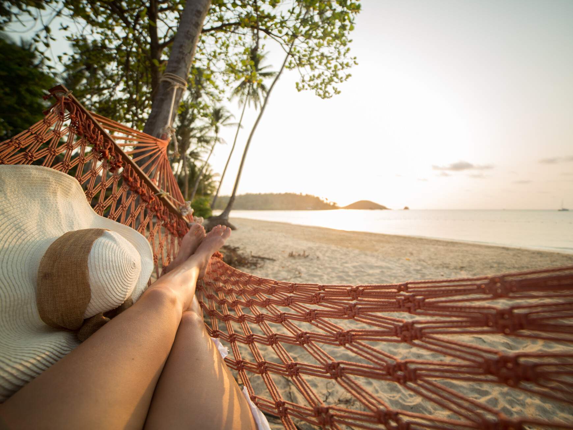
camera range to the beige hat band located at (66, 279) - 21.5 inches
